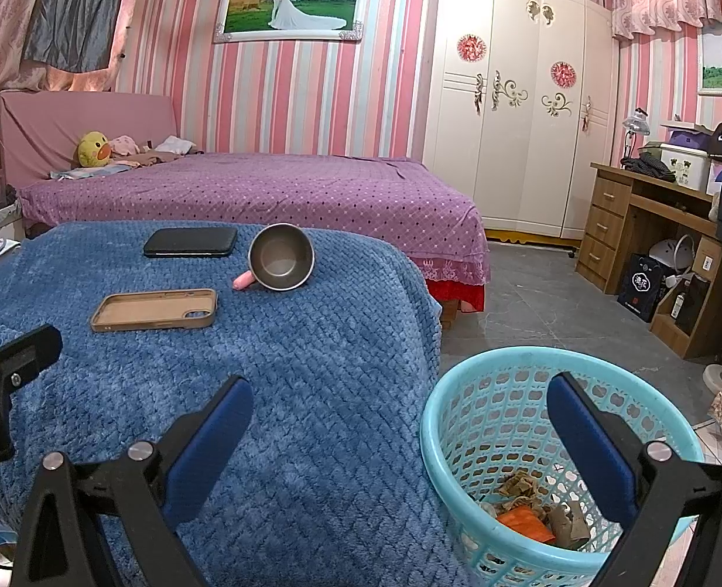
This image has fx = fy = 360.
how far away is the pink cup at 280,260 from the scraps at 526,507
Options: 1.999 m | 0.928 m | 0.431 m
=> 0.431 m
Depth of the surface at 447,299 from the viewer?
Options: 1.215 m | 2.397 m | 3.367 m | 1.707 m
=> 1.215 m
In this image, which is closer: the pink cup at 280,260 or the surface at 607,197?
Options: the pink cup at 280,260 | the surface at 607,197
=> the pink cup at 280,260
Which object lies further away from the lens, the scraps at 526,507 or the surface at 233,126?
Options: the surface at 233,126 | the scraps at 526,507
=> the surface at 233,126
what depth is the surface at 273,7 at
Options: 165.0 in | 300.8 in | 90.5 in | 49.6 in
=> 90.5 in
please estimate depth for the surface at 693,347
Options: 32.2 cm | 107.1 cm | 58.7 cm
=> 107.1 cm
